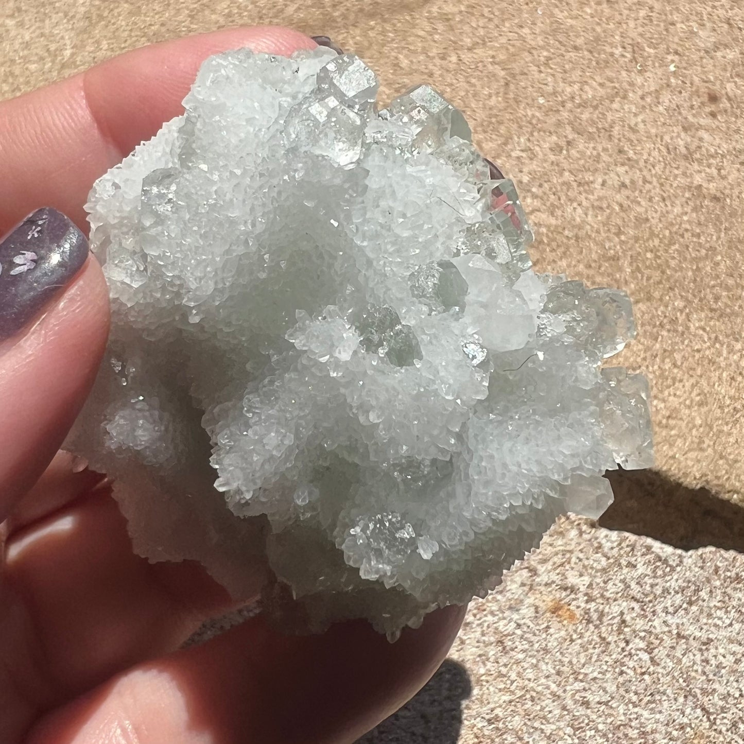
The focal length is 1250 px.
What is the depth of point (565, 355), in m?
0.141
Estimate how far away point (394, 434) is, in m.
0.135
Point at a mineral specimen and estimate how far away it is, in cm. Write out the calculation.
Position in the image: (344, 351)
Edges: (170, 123), (505, 565)
Apparent size = √((505 − 170)² + (565 − 123)²) = 555 px
Actual size ≈ 6.2 cm
Distance = focal length × actual size ÷ apparent size = 1250 × 6.2 ÷ 555 = 14.0 cm
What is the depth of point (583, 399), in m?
0.141
